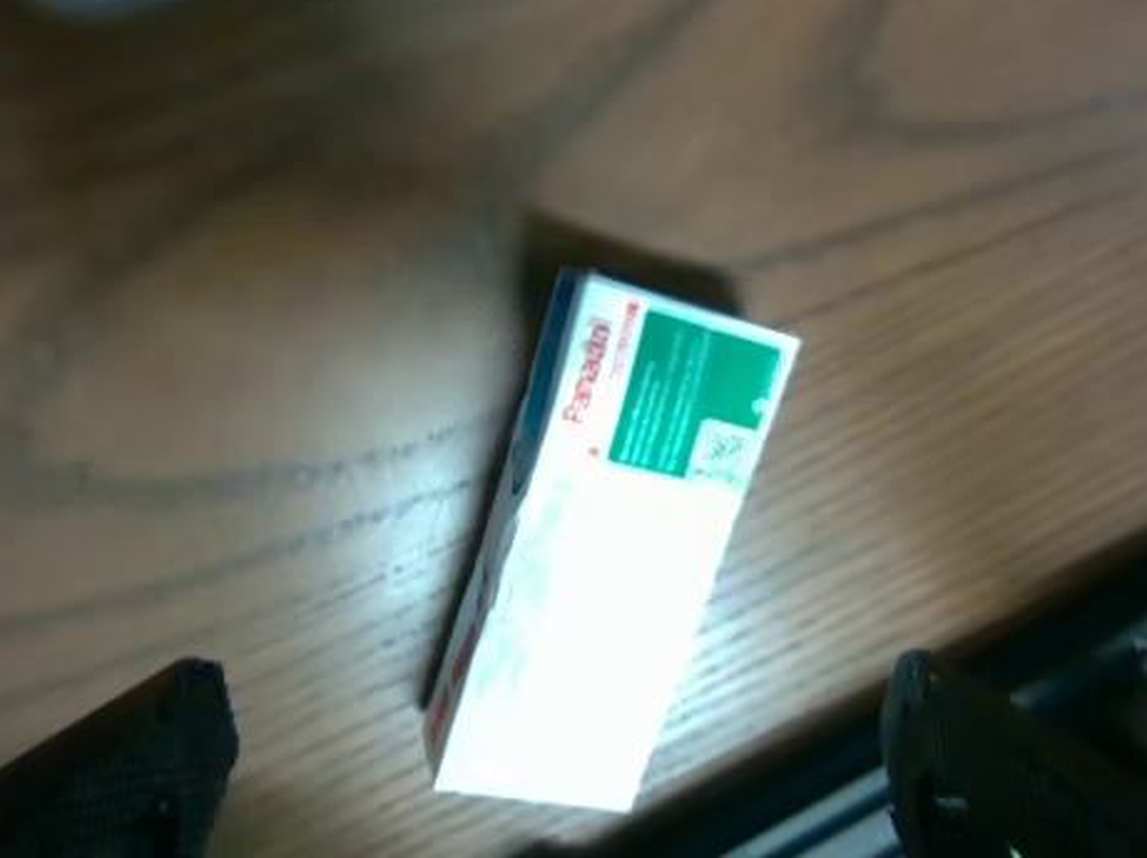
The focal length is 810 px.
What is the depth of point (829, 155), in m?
0.195
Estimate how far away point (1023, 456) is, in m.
0.227
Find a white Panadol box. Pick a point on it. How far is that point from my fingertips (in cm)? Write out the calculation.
Where the fingertips would meet: at (530, 698), depth ≈ 9.5 cm
White Panadol box: at (658, 384), depth ≈ 17.0 cm
Ahead = object depth − fingertip depth = 17.0 − 9.5 = 7.5 cm
Right of the fingertips ≈ 2.6 cm
Down from the fingertips ≈ -4.0 cm
Distance = √(ahead² + right² + down²) = √(7.5² + 2.6² + (-4.0)²) = 8.9 cm
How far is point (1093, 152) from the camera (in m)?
0.211
